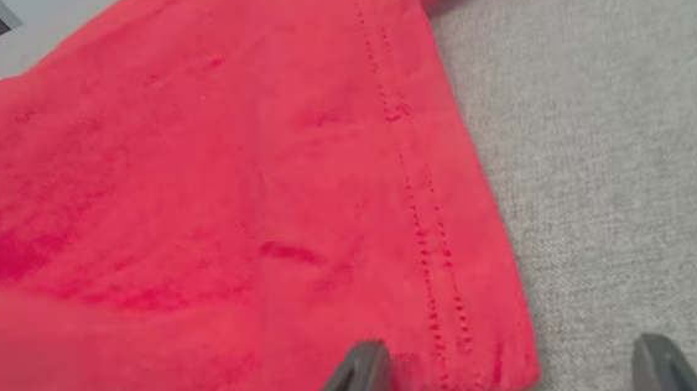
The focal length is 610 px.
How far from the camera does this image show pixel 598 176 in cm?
12.2

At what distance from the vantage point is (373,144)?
0.497 ft

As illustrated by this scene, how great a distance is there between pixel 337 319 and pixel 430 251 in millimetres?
23

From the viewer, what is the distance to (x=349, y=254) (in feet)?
0.436

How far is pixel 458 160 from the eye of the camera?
13.9cm

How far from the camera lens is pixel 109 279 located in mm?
174

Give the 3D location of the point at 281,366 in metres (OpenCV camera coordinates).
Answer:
(-0.013, 0.034, 0.123)

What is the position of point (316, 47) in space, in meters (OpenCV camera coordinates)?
(-0.007, -0.038, 0.177)

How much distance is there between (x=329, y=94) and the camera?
0.544ft

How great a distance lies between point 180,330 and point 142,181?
0.197 feet

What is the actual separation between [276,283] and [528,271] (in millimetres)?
53

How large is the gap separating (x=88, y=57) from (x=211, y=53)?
44mm

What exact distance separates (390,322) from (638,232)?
2.01 inches

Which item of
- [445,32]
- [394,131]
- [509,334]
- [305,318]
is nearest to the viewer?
[509,334]

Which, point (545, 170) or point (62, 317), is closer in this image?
point (545, 170)

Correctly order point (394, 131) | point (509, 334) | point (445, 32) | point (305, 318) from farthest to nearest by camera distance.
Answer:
point (445, 32) > point (394, 131) > point (305, 318) > point (509, 334)

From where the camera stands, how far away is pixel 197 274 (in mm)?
159

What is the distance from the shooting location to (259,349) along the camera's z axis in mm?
131

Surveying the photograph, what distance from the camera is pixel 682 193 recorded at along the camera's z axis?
0.109 m

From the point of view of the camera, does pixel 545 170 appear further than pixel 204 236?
No

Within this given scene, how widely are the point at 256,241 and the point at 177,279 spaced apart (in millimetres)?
27

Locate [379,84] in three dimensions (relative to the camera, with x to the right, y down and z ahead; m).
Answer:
(0.008, -0.027, 0.163)

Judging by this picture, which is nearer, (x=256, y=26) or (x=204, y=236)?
(x=204, y=236)
